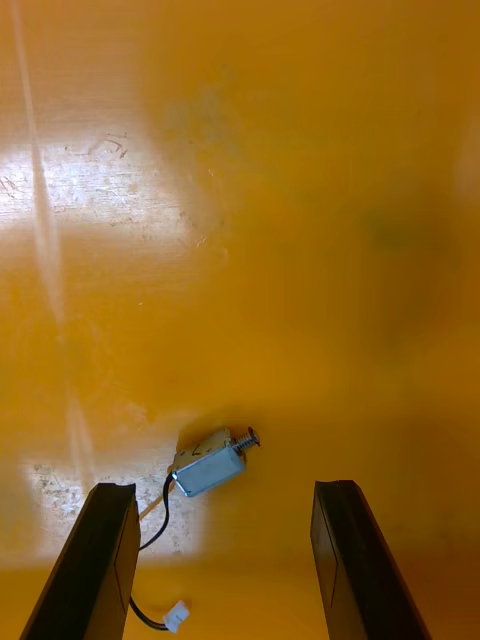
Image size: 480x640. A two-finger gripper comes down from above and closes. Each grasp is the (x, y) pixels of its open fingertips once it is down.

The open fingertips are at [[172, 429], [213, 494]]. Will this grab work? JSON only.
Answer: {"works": true}

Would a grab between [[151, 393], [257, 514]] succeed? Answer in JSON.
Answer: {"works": true}

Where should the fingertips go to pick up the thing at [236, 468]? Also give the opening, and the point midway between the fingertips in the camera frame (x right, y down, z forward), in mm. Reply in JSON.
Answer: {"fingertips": [[191, 411], [242, 489]], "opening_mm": 34, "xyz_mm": [-4, 46, 127]}

